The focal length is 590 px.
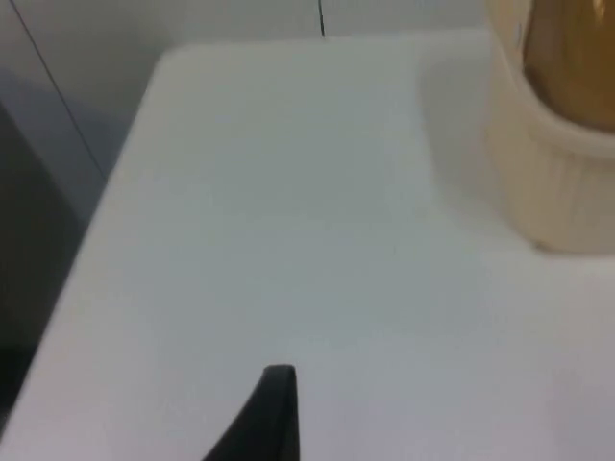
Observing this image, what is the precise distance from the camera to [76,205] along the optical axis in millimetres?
1044

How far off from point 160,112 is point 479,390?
475 millimetres

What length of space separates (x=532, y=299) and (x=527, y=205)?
0.258 feet

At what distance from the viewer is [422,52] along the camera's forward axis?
2.352 feet

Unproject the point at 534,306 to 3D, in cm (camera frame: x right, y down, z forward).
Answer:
(17.5, 5.2, 46.6)

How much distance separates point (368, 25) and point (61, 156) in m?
0.535

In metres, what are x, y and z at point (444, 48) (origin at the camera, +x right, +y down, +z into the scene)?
(0.161, -0.233, 0.718)

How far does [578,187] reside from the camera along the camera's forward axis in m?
0.434

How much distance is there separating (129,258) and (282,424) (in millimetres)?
447

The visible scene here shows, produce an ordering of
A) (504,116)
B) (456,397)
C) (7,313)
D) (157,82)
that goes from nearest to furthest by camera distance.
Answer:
(456,397) < (504,116) < (157,82) < (7,313)

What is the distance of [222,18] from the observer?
755 mm

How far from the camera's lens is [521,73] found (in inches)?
17.44

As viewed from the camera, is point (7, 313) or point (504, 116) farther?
point (7, 313)

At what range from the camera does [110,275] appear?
1.752 feet

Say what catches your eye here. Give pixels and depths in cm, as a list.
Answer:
- cream box [552,182]: 44.7 cm
- amber lid [577,68]: 41.1 cm

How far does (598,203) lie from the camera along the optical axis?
43.9cm

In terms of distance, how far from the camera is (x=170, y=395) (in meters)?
0.447

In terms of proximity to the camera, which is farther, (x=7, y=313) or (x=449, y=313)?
(x=7, y=313)
